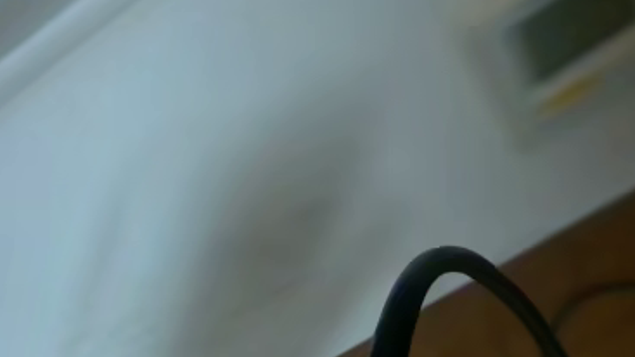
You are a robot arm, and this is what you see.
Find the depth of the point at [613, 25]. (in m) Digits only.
0.326
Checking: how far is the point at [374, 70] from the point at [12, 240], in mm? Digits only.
245
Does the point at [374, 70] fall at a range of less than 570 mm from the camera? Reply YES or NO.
YES.
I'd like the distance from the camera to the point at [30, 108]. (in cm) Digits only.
30.9
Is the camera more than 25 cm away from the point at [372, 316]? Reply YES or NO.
YES.
